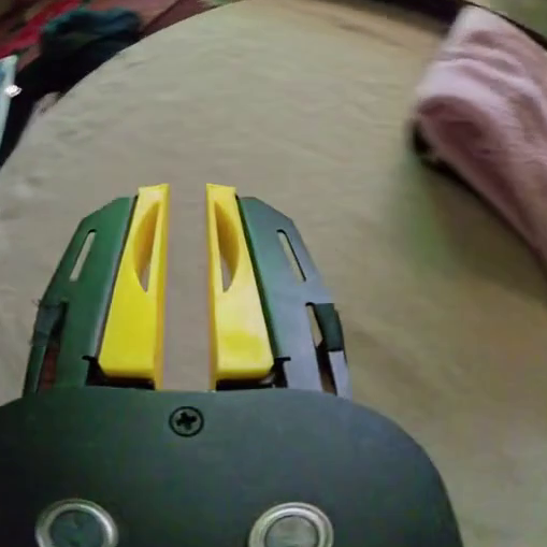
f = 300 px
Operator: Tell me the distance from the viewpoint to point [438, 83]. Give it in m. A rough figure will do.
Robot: approx. 0.24 m
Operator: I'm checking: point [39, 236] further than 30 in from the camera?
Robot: no
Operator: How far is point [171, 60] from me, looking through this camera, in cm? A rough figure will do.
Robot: approx. 35 cm
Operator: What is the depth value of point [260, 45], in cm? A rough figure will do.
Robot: approx. 34 cm
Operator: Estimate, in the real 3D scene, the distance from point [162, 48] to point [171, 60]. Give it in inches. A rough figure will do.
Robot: approx. 2 in
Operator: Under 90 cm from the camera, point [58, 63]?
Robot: yes
